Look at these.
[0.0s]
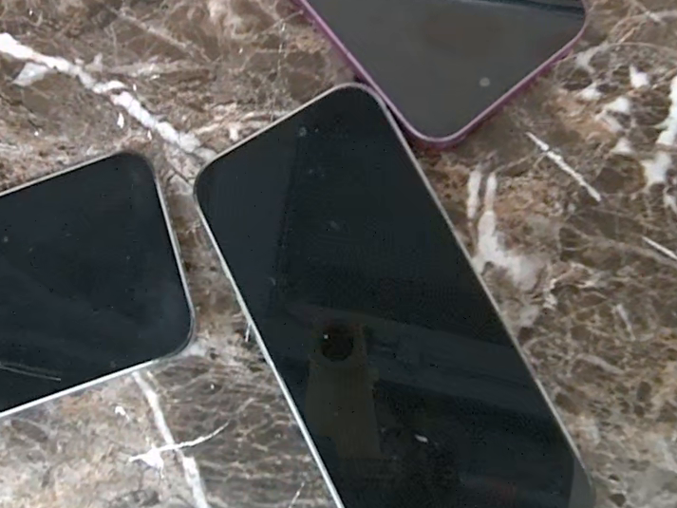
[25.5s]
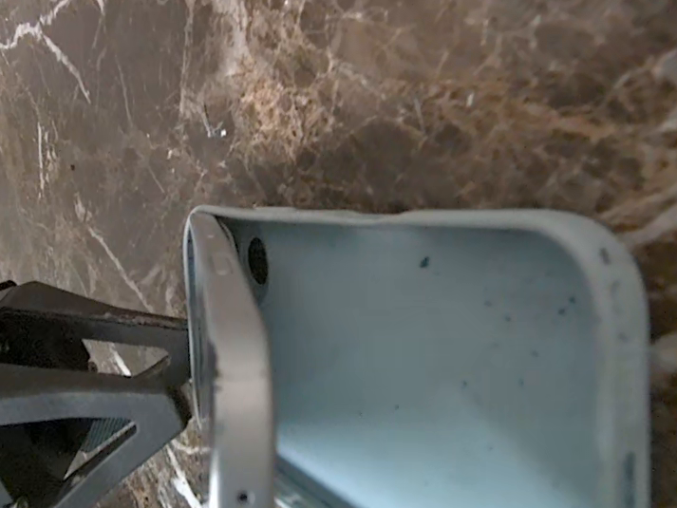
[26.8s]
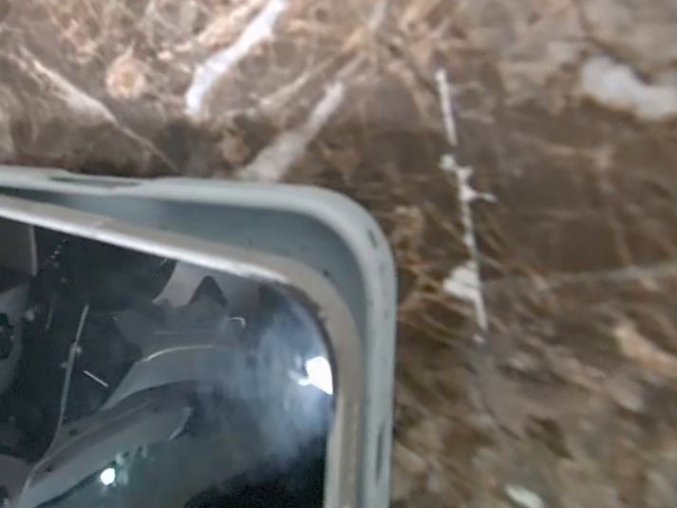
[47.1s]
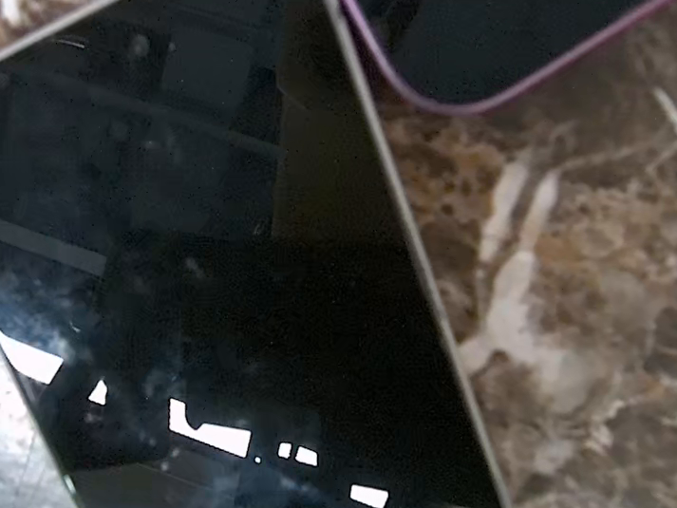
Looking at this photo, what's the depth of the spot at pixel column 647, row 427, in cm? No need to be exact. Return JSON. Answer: {"answer_cm": 11}
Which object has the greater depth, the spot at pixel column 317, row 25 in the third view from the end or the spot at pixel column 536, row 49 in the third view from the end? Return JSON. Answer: {"answer": "spot at pixel column 317, row 25 in the third view from the end"}
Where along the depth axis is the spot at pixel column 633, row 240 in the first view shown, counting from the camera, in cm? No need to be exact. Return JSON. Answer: {"answer_cm": 22}
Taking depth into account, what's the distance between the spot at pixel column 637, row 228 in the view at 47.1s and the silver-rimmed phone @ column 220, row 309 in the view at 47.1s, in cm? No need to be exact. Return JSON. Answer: {"answer_cm": 7}
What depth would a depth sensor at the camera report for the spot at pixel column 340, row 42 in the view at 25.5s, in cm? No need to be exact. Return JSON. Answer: {"answer_cm": 16}
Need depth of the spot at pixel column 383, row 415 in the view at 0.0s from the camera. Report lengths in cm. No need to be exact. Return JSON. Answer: {"answer_cm": 20}
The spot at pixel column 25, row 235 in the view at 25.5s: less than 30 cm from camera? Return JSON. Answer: {"answer": false}
